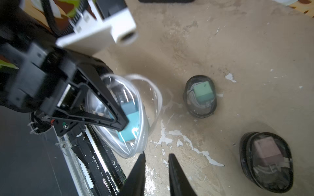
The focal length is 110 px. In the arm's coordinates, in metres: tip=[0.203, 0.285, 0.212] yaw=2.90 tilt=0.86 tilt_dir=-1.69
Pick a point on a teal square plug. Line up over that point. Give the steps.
Teal square plug: pixel (130, 128)
Where the gripper would land: (168, 150)
Error right in the image ≈ -0.038 m
Error up in the image ≈ 0.030 m
Image right, in the arm's axes = (cos(yaw), sin(yaw)) = (cos(2.90), sin(2.90)) = (-0.971, 0.239)
Image up, in the arm's axes = (-sin(yaw), cos(yaw)) = (-0.239, -0.971)
Move = error right × image right + error up × image up = -0.038 × (-0.971, 0.239) + 0.030 × (-0.239, -0.971) = (0.030, -0.038) m
Goal = tip + move = (0.203, 0.285) + (0.030, -0.038) = (0.233, 0.247) m
Length of the move = √(0.030² + (-0.038)²) = 0.048 m
Lined up before the move (within 0.02 m)? 0.048 ≥ 0.02, so no
